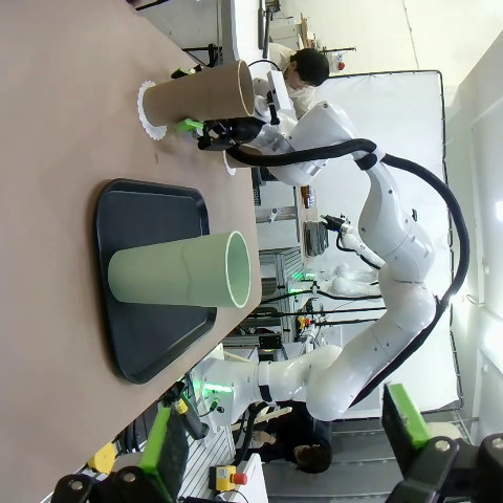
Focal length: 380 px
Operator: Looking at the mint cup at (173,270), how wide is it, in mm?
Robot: around 73 millimetres
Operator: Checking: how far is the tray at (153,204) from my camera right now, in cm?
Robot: around 54.3 centimetres
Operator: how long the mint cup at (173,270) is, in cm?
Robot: around 17.7 centimetres
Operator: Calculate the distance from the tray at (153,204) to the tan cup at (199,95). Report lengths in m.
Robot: around 0.175 metres
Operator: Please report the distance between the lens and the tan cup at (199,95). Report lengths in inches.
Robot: around 19.2 inches
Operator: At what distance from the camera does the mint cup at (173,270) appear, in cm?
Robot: around 39.5 centimetres
